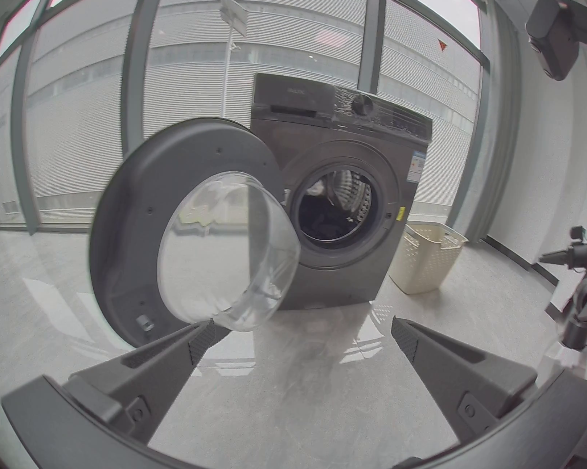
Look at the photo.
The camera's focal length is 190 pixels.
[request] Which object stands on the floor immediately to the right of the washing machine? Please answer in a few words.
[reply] A light-coloured basket.
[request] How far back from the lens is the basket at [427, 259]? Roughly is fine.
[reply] around 80 cm
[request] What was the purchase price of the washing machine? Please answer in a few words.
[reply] The photo cannot tell.
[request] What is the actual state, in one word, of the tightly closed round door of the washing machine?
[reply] Open.
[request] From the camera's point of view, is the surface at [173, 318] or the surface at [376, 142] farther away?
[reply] the surface at [376, 142]
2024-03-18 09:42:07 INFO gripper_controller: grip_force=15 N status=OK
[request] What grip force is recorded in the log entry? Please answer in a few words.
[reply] 15 N.
